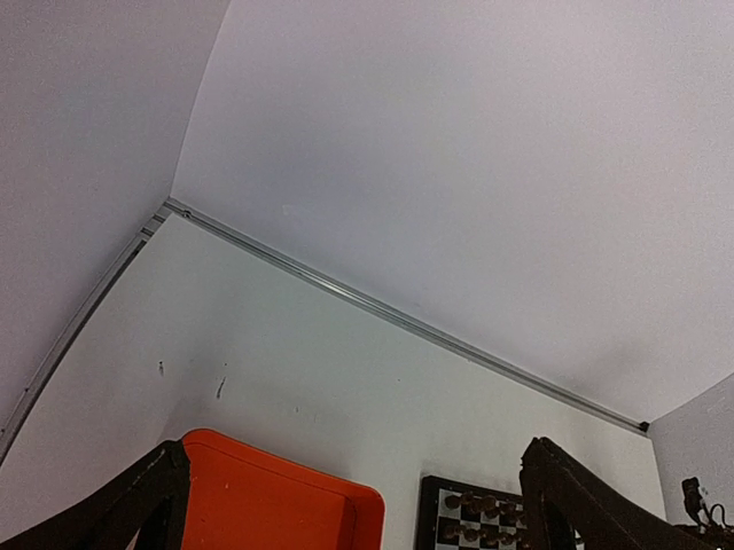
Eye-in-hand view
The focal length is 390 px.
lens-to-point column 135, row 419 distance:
0.29 m
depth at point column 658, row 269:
0.45 m
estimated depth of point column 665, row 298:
0.48 m
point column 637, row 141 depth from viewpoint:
0.35 m
